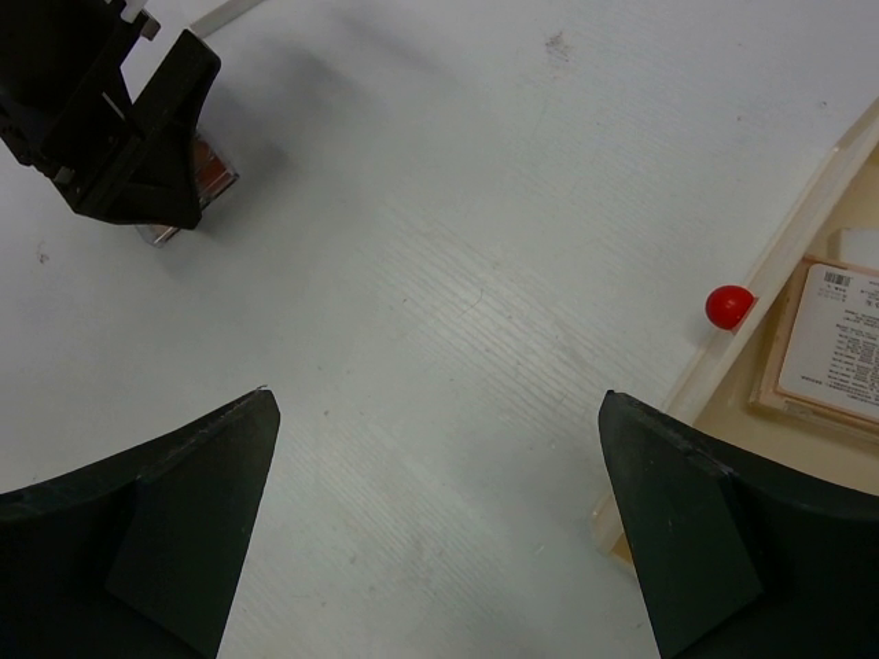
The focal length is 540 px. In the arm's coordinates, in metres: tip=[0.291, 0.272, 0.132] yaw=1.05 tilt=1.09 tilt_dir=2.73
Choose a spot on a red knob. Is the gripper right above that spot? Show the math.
Red knob: at (728, 305)
Where the gripper would land: (490, 426)
Gap right in the image ~ 0.105 m
Gap up in the image ~ 0.046 m
Image right, in the arm's axes = (cos(yaw), sin(yaw)) = (cos(1.05), sin(1.05)) = (0.498, 0.867)
Image up, in the arm's axes = (-sin(yaw), cos(yaw)) = (-0.867, 0.498)
Move = gap right * image right + gap up * image up = 0.105 * (0.498, 0.867) + 0.046 * (-0.867, 0.498) = (0.012, 0.114) m
Goal = tip + move = (0.291, 0.272) + (0.012, 0.114) = (0.303, 0.386) m
Length of the move = sqrt(0.012**2 + 0.114**2) = 0.115 m
Lined up (within 0.02 m)? 0.115 >= 0.02, so no
